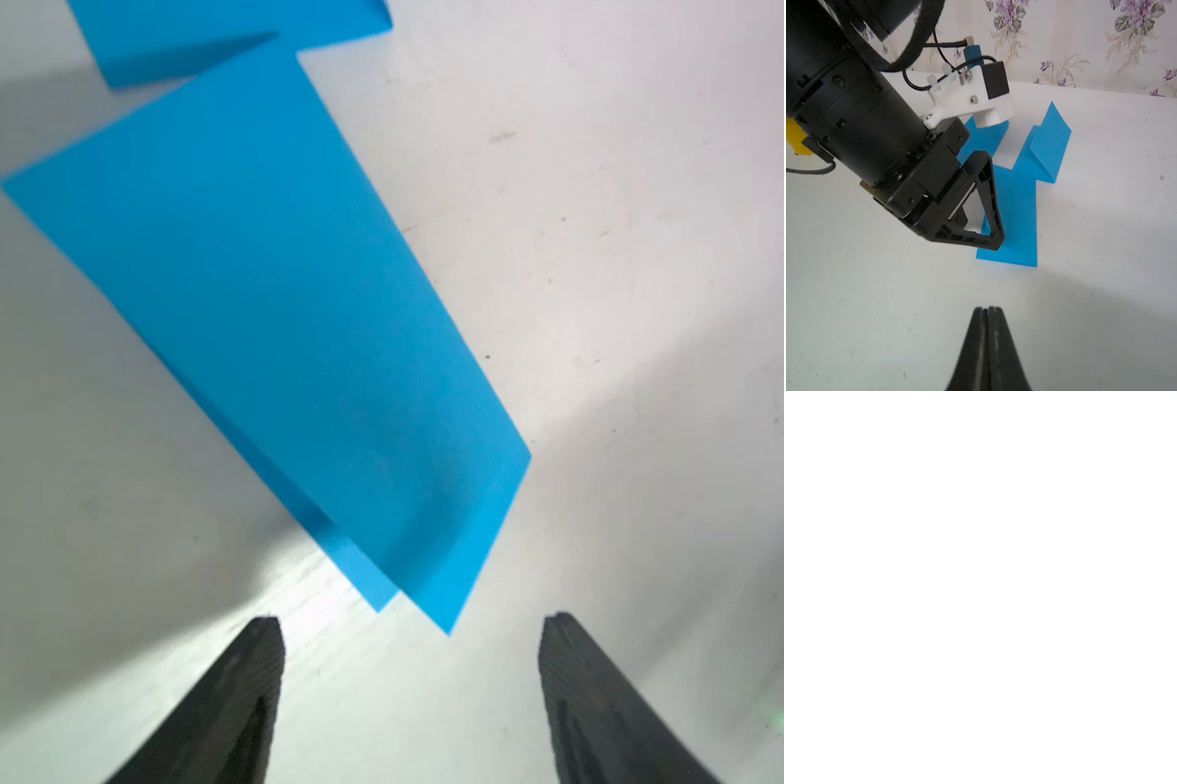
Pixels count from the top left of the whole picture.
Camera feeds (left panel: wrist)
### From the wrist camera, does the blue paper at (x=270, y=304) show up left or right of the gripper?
Confirmed: left.

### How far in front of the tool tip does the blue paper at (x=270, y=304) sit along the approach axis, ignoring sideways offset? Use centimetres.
2.9 centimetres in the pointing direction.

